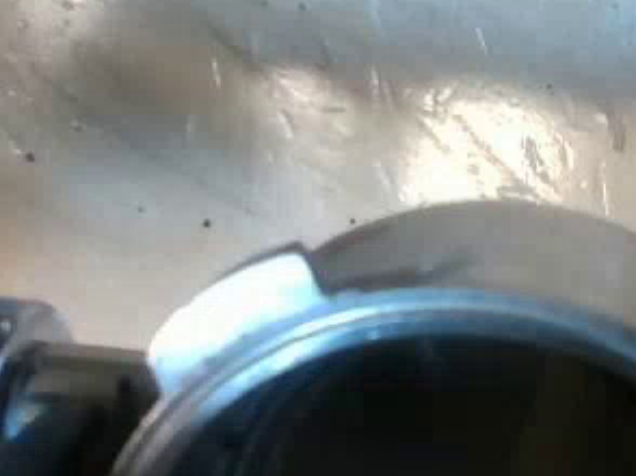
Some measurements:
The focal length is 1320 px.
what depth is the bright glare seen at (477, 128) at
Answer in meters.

0.24 m

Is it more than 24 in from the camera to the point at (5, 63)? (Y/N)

N

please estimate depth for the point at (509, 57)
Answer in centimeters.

23 cm

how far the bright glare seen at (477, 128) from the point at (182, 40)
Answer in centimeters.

6 cm

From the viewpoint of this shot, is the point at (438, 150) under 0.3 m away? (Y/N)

Y

